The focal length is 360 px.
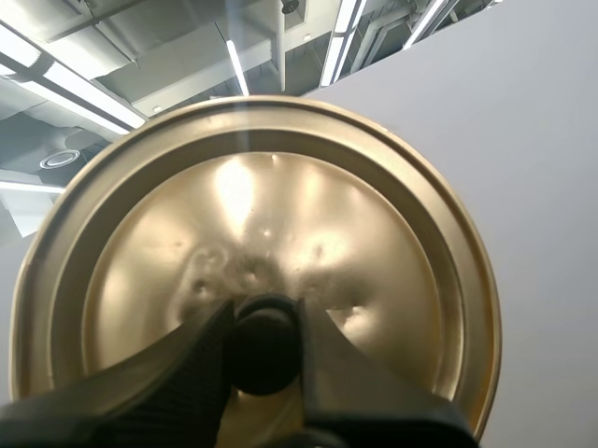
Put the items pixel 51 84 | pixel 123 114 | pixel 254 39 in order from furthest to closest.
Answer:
1. pixel 254 39
2. pixel 123 114
3. pixel 51 84

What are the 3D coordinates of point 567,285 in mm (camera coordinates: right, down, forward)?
(311, 76, 427)

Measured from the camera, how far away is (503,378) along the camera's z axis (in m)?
0.423

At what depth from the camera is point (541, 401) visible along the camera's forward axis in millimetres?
429

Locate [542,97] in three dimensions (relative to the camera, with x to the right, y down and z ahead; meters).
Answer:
(0.292, -0.153, 0.443)

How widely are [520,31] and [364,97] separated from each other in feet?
0.714

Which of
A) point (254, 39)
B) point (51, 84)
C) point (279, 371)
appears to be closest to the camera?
point (279, 371)

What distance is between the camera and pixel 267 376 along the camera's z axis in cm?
11.4

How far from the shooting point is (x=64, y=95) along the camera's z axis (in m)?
1.610

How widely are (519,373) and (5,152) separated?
3129 millimetres

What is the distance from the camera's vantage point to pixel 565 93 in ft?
1.445

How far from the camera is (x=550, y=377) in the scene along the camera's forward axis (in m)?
0.428

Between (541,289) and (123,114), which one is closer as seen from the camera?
(541,289)

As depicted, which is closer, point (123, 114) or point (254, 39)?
point (123, 114)

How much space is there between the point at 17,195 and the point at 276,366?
3.051 m

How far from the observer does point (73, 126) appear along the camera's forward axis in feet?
8.403

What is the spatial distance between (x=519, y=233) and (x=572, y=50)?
0.789ft

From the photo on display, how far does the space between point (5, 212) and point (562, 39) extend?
2.910m

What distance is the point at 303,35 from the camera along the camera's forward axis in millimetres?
3065

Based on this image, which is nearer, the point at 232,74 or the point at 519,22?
the point at 519,22

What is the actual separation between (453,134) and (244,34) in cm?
275.9

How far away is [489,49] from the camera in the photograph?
17.80 inches

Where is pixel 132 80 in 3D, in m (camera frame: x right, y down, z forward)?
(-1.299, -1.057, 2.697)
